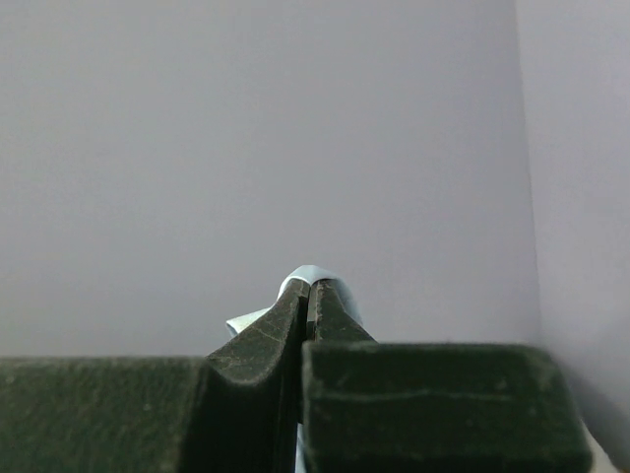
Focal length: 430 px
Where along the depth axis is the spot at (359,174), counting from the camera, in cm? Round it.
62
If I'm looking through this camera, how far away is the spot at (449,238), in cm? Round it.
67
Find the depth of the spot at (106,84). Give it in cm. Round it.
54
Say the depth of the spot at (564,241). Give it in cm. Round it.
61
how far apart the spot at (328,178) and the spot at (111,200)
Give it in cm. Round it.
30
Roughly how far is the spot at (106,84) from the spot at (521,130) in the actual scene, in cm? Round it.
58
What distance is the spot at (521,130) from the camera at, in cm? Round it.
62
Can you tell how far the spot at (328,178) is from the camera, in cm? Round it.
61
